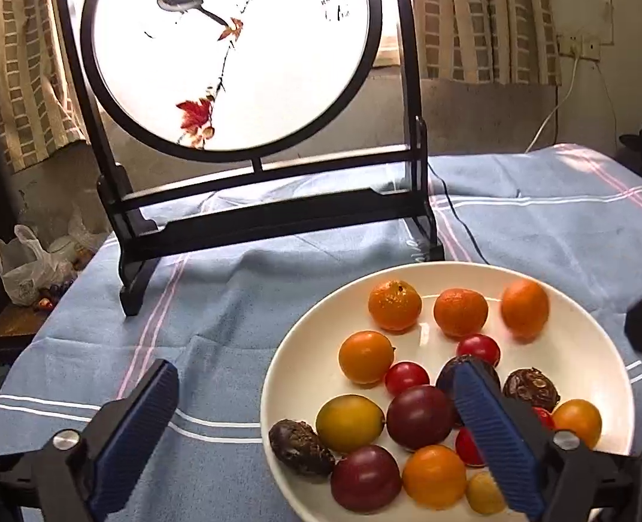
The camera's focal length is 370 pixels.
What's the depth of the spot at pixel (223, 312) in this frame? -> It's roughly 33.7 centimeters from the lens.
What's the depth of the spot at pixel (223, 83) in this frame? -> It's roughly 32.1 centimeters from the lens.
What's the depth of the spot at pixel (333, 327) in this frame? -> It's roughly 28.8 centimeters from the lens.
